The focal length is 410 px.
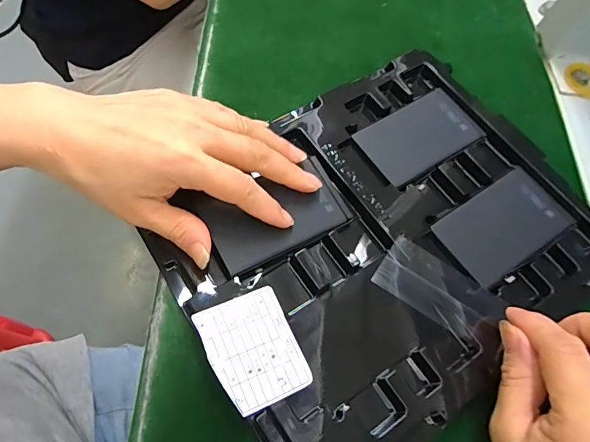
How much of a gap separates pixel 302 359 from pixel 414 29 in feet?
1.030

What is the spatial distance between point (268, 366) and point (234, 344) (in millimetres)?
22

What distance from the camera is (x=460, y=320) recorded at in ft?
0.856

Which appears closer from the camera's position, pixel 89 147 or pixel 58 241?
pixel 89 147

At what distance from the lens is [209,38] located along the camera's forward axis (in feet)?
1.137

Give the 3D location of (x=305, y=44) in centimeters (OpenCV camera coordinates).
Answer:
(0.8, -15.3, 36.0)

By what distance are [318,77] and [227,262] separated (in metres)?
0.184

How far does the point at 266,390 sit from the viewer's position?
0.222 metres

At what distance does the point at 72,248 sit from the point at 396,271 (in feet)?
3.114

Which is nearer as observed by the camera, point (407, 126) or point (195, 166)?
point (195, 166)

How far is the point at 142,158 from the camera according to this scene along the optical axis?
0.214 metres

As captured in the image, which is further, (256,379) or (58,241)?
(58,241)

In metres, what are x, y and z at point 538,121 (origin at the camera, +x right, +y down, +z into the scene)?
(0.201, -0.083, 0.363)

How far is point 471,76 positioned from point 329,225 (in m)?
0.204

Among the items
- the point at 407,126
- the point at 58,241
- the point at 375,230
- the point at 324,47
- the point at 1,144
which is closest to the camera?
the point at 1,144

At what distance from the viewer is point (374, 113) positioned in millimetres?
327

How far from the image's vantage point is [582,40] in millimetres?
374

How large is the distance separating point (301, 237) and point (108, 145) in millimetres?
129

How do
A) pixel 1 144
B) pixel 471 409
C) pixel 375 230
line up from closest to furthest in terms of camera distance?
pixel 1 144 → pixel 471 409 → pixel 375 230

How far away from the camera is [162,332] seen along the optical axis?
239 millimetres

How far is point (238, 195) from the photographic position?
0.781ft

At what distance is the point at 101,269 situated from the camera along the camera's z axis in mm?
977

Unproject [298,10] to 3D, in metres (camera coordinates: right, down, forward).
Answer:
(0.003, -0.192, 0.378)
